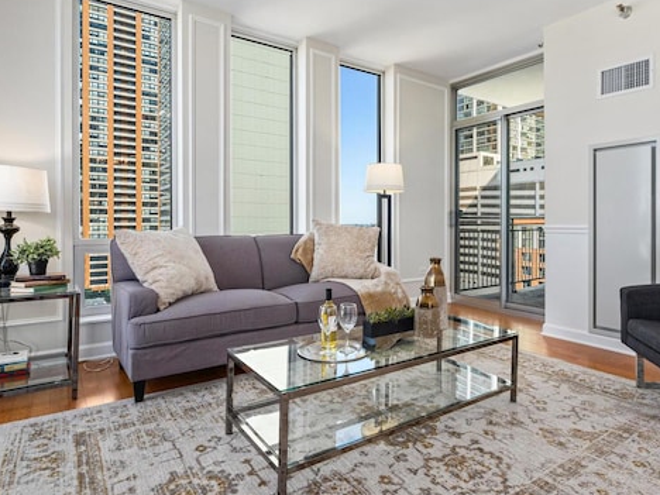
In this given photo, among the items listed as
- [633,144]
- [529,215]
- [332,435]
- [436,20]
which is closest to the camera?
[332,435]

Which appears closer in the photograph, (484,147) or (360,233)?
(360,233)

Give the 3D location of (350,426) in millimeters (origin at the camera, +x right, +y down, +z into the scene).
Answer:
(96, 757, 1900)

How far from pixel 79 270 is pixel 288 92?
2.34 meters

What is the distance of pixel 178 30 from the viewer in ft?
11.8

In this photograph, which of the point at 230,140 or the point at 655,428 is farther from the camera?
the point at 230,140

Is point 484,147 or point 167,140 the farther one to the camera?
point 484,147

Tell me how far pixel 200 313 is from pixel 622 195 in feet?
10.2

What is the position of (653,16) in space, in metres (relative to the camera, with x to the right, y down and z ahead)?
(2.37, -1.69, 2.88)

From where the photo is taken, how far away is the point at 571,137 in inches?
136

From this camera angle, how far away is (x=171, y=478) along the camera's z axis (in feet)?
5.82

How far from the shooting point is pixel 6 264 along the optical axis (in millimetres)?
2803

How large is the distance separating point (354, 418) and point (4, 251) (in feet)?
7.64

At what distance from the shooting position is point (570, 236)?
138 inches

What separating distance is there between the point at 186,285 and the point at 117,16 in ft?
7.52

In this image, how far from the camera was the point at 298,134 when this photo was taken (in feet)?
14.0

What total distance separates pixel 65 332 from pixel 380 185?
2724 millimetres

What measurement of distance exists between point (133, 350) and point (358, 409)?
122 cm

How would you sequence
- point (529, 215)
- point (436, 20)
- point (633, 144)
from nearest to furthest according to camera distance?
point (633, 144), point (436, 20), point (529, 215)

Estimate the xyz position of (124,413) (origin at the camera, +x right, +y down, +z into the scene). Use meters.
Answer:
(-1.01, 0.83, 2.37)

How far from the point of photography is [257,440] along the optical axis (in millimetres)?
1805

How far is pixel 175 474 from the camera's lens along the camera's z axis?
1801 millimetres

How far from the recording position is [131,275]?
303 cm
